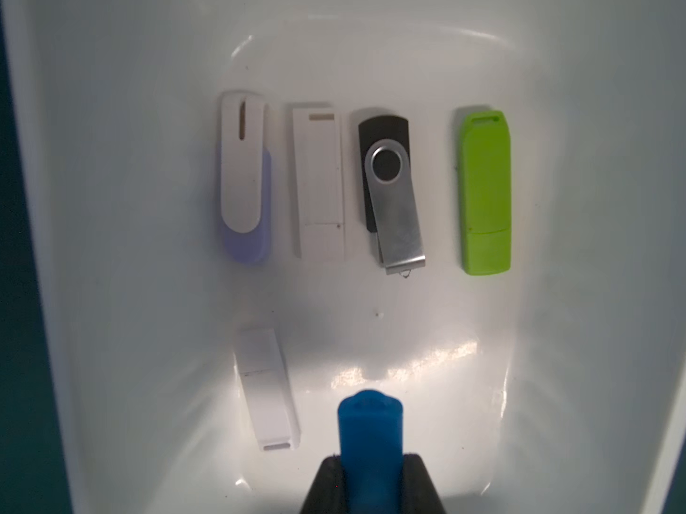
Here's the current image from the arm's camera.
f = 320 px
Q1. What depth would a depth sensor at the camera report for the blue flash drive seen at [371, 426]? Give it in mm. No need to be exact. Use a full sentence.
A1. From where the picture was taken, the blue flash drive seen at [371, 426] is about 78 mm away.

Q2. Find the depth of point [55, 346]. Give it in mm. No need to be exact. Use a full sentence.
A2. Seen from the camera, point [55, 346] lies at a depth of 91 mm.

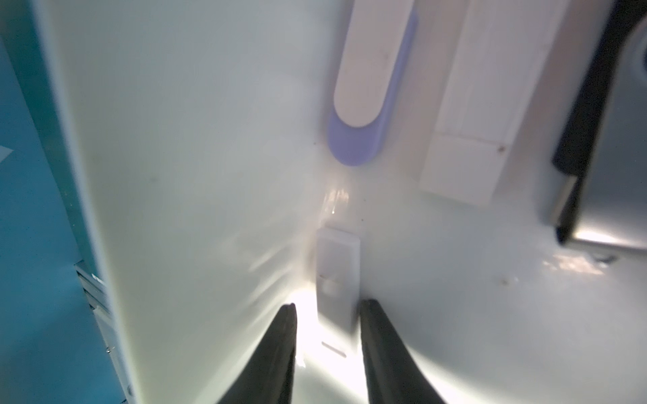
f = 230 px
Q3. What depth would a depth sensor at the camera report for the rounded white-and-lilac stick seen at [368, 88]? Give it in mm. No need to be exact. Use a full sentence.
A3. From where the picture was taken, the rounded white-and-lilac stick seen at [368, 88] is about 70 mm away.

Q4. Find the depth of the flat white rectangular stick seen at [472, 104]. Give it in mm. No need to be exact. Use a full sentence.
A4. Seen from the camera, the flat white rectangular stick seen at [472, 104] lies at a depth of 60 mm.

